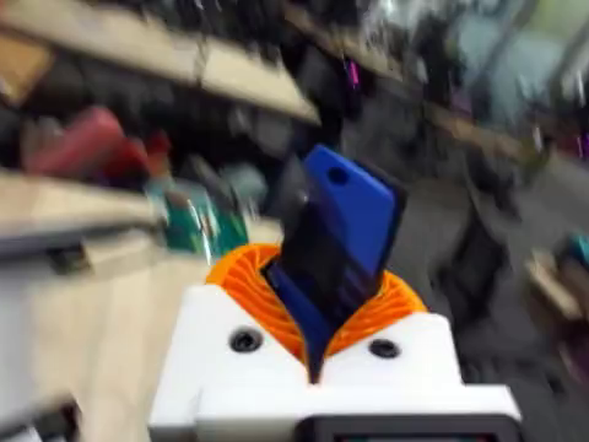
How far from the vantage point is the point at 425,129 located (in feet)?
14.727

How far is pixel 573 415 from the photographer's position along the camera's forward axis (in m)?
2.282

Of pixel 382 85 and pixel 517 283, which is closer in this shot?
pixel 517 283

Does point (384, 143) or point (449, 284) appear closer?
point (449, 284)

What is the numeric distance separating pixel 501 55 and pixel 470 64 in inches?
12.30

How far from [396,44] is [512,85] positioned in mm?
1356

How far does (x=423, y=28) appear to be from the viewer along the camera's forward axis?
4.509 metres

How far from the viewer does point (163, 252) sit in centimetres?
77.6

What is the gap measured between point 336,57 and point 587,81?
8.952 ft

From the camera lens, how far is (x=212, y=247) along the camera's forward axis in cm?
88.2

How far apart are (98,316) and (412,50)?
4596mm

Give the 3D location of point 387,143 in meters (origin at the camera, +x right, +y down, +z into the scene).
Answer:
(0.944, -0.795, 4.547)

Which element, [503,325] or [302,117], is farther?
[302,117]

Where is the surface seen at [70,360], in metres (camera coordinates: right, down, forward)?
(-0.268, 0.167, 0.542)

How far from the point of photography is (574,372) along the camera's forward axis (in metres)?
2.645

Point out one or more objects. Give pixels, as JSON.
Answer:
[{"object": "screwdriver", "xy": [339, 233]}]

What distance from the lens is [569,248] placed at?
122.29 inches

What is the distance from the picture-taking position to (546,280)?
120.06 inches
